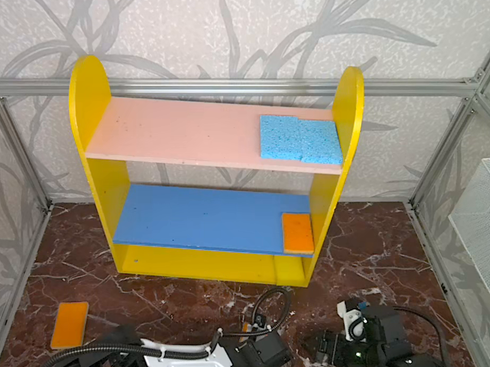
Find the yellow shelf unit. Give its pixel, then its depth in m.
(244, 192), 1.236 m
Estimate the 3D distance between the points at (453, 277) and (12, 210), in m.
1.261
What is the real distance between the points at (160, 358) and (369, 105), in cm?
87.7
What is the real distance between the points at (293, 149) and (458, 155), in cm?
64.2
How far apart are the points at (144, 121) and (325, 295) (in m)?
0.629
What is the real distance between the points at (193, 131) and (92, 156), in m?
0.207
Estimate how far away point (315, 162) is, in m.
0.733
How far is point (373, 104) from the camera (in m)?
1.035
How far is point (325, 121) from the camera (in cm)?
80.2
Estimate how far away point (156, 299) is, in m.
1.017
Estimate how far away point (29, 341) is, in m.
0.942
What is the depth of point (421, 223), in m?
1.248
